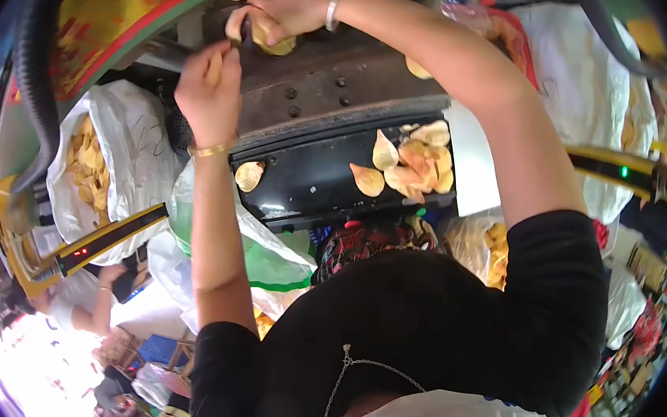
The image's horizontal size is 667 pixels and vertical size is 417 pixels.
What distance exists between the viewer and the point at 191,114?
0.209 m

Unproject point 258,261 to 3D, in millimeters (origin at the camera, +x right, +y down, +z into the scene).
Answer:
(-219, 157, 688)

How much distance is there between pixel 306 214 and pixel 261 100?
284mm

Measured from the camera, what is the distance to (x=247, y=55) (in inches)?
10.80

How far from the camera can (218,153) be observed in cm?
25.0

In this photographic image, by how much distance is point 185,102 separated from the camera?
0.660 ft

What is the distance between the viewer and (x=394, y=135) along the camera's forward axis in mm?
499

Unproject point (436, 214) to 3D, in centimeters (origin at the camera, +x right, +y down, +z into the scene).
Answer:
(40.4, 2.5, 90.3)

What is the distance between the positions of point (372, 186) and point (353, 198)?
51 millimetres

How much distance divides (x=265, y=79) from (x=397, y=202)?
374 mm

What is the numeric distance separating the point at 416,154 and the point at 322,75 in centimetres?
24.4

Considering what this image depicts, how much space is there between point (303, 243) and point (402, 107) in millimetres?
499

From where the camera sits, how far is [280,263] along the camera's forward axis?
737 millimetres

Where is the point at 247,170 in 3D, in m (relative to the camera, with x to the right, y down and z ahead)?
(-0.198, -0.087, 0.541)

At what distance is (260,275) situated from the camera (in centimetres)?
66.0

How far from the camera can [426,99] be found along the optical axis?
1.286 ft

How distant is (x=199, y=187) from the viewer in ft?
0.834
